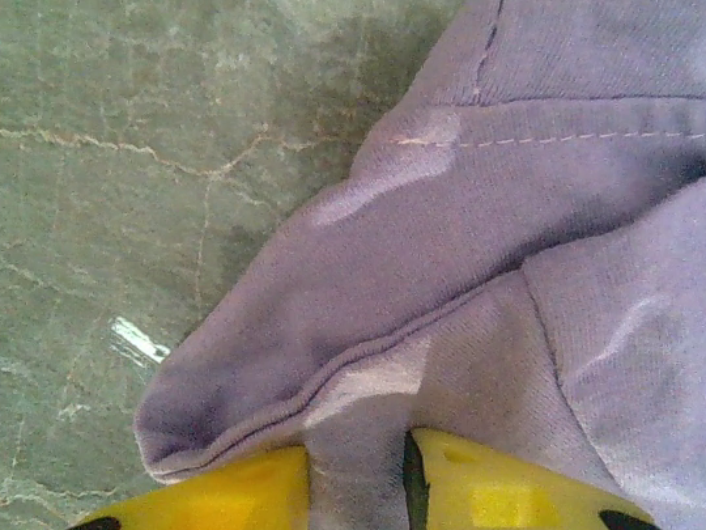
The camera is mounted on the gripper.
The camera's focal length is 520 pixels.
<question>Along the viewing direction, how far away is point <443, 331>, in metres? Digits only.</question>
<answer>0.08</answer>
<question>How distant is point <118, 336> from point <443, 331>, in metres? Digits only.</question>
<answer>0.06</answer>
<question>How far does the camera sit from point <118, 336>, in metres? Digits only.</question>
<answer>0.09</answer>
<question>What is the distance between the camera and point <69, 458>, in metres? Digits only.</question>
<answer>0.10</answer>
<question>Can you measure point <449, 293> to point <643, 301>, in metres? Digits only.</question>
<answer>0.03</answer>
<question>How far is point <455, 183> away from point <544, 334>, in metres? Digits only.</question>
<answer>0.03</answer>
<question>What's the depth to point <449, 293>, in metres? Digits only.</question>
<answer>0.08</answer>
